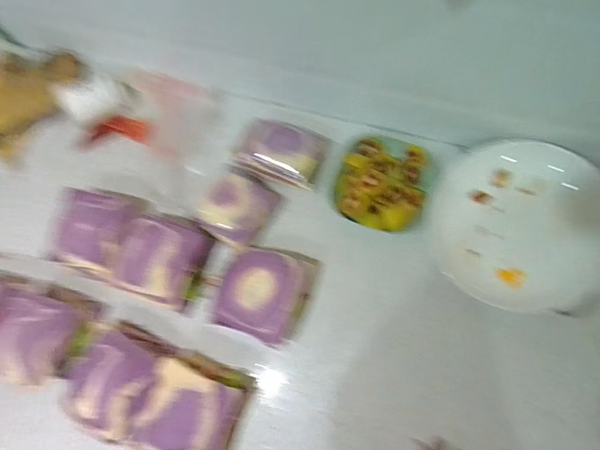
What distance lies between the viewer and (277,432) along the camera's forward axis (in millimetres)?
491

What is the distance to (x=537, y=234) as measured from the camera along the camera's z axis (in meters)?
0.475

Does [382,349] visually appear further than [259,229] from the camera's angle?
No

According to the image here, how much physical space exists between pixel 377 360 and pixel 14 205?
0.642 m

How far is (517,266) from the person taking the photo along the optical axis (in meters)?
0.466

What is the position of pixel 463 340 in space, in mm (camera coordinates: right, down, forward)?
(211, 148, 468)

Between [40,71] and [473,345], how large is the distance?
0.835 metres

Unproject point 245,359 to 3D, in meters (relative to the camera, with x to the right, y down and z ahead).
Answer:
(-0.074, 0.186, 0.518)

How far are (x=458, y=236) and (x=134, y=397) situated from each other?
470 mm

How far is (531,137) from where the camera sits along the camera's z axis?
0.459 metres

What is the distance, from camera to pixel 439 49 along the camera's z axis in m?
0.475

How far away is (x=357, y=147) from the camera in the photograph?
1.805ft

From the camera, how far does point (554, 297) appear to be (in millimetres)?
453

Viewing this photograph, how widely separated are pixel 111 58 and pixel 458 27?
0.520 m

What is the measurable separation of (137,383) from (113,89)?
45.6 centimetres

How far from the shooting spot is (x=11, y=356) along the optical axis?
51.0 cm

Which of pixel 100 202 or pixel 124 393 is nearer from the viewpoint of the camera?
pixel 124 393

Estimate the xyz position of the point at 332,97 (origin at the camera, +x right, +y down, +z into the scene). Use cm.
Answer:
(5.3, -20.3, 59.0)

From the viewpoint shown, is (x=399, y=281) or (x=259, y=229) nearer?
(x=399, y=281)

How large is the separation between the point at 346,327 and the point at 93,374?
33.2 centimetres

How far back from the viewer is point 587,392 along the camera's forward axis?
1.403 ft
